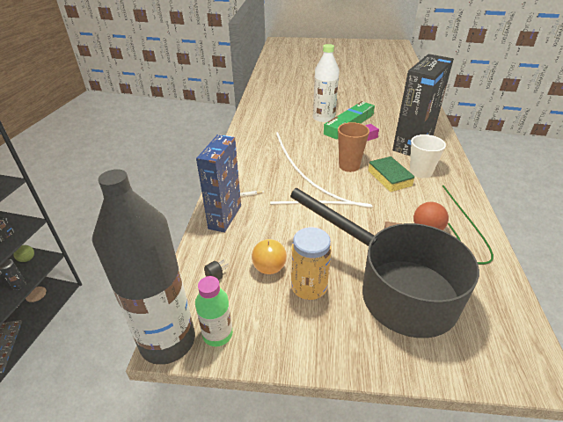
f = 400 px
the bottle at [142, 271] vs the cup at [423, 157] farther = the cup
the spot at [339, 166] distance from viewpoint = 100.6cm
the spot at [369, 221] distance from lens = 84.1cm
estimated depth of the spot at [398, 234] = 70.3cm
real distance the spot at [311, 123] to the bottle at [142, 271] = 83.6cm
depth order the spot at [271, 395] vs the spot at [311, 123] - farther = the spot at [271, 395]
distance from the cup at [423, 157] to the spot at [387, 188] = 11.0cm
